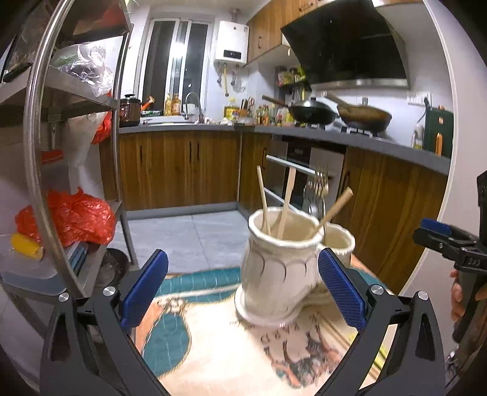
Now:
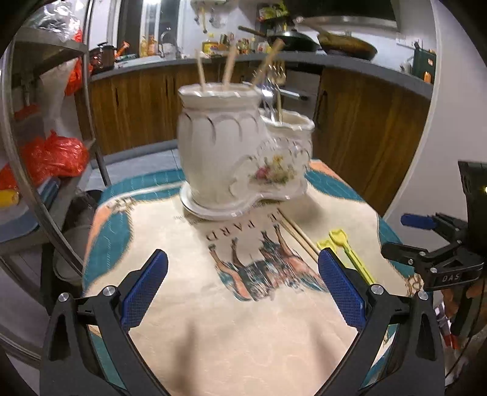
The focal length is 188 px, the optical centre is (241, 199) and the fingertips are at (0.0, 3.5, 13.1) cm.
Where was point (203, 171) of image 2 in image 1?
[270, 297]
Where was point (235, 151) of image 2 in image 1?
[299, 285]
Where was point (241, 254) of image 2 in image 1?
[291, 353]
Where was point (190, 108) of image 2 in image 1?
[264, 250]
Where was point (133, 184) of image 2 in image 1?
[183, 283]
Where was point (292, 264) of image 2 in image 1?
[330, 357]
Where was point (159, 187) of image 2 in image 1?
[210, 290]
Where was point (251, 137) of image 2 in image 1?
[312, 270]
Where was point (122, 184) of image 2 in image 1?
[170, 282]
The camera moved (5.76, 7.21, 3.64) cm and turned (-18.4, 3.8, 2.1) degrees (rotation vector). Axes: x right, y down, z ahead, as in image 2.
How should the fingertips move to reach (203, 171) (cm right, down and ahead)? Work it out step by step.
Match in image 1: (270, 297)
Lens distortion: too large to triangulate
Depth by eye ≈ 18.0 cm
Right of the camera = (x - centre x) × depth / focal length = (203 - 241) × 18.0 / 188 = -3.6 cm
Down from the camera = (y - centre y) × depth / focal length = (171 - 199) × 18.0 / 188 = -2.7 cm
Offset = (right, down, depth) - fingertips = (-3.6, -2.7, 18.0) - (0.0, 3.5, 13.1) = (-3.6, -6.2, 4.9) cm
Is that point where the fingertips would close? no
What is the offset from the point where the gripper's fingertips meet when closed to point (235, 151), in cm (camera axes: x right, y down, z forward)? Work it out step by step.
Match in image 1: (299, 285)
Lens distortion: too large to triangulate
Depth by eye ≈ 16.8 cm
Right of the camera = (x - centre x) × depth / focal length = (235 - 241) × 16.8 / 188 = -0.5 cm
Down from the camera = (y - centre y) × depth / focal length = (151 - 199) × 16.8 / 188 = -4.3 cm
Offset = (right, down, depth) - fingertips = (-0.5, -4.3, 16.8) - (0.0, 3.5, 13.1) = (-0.5, -7.8, 3.7) cm
Is that point where the fingertips would close? no
